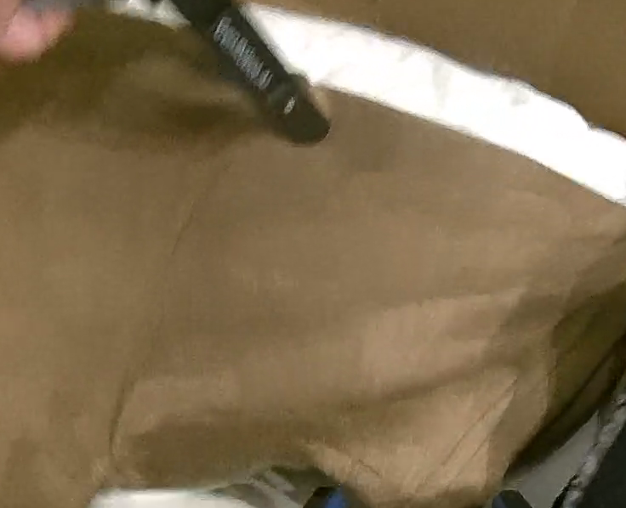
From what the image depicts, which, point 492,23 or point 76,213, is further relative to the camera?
point 492,23

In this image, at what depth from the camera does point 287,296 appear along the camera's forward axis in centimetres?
21.7

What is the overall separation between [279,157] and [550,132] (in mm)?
125

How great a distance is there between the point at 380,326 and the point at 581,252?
85 millimetres

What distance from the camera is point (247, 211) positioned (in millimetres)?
241

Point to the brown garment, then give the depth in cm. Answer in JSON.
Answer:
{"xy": [181, 288], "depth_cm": 22.2}

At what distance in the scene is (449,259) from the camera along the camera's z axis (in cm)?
22.6

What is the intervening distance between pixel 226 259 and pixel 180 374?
1.80 inches

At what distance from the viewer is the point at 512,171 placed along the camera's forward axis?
254 millimetres

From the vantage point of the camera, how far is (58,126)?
0.273 metres

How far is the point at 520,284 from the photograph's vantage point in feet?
0.718

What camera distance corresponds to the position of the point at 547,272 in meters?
0.222

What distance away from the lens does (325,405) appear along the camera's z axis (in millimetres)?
193

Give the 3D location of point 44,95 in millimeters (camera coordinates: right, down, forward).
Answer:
(-134, -81, 286)

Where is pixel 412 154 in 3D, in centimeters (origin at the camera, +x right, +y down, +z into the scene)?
(4.0, -4.2, 26.0)

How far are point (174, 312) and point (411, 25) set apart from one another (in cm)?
25.3

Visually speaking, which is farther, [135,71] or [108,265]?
[135,71]
